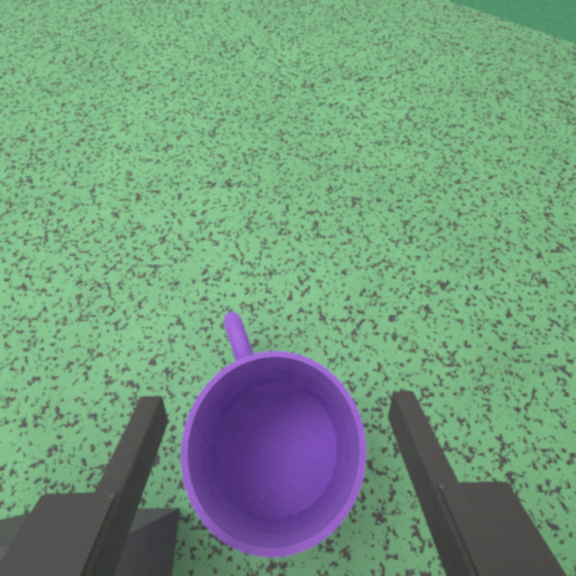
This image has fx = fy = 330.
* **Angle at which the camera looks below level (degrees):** 63
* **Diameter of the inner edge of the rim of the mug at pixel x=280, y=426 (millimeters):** 73
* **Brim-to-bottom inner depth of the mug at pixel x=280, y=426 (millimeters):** 60
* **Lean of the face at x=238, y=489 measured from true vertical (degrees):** 90
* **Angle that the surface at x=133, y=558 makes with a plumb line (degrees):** 0
